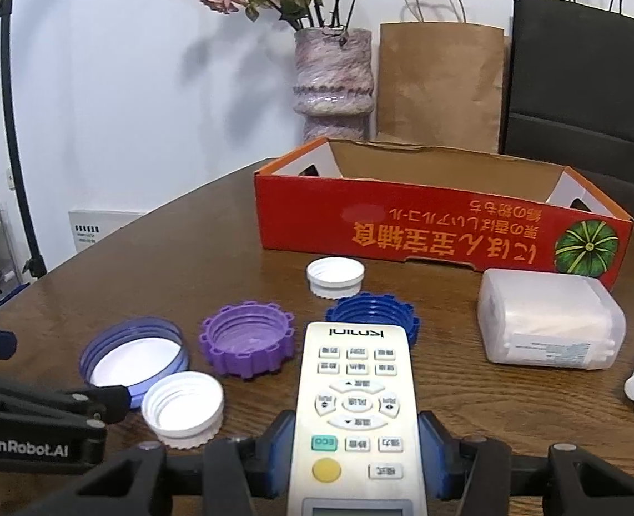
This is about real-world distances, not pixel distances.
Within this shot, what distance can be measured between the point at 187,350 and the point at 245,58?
2.297 feet

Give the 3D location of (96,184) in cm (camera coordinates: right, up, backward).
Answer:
(-62.8, 22.9, -104.9)

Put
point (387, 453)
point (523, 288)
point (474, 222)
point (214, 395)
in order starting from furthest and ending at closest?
point (474, 222)
point (523, 288)
point (214, 395)
point (387, 453)

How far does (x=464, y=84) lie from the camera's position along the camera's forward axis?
1.861ft

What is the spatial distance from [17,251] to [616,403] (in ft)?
6.084

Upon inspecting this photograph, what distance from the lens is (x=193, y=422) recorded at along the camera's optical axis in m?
0.169

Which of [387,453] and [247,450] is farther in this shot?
[387,453]

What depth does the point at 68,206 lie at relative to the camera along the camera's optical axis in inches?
44.70

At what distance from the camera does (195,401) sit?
0.181 meters

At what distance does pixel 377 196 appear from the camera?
12.64 inches

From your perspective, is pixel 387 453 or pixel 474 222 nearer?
pixel 387 453

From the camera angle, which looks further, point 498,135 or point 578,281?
point 498,135

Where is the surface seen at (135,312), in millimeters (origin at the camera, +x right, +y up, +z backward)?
(-136, -36, -285)

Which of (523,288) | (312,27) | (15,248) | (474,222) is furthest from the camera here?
(15,248)

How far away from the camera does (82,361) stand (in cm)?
21.4

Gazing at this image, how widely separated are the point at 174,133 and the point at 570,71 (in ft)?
2.609

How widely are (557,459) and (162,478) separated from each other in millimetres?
86

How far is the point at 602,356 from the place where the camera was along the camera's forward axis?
0.193 metres

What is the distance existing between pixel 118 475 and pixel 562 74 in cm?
63.3

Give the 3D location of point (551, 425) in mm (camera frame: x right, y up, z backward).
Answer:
(118, -82, -172)

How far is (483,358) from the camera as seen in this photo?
224 mm

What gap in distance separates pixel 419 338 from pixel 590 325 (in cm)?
10.5

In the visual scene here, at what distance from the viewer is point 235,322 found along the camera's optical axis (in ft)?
0.771
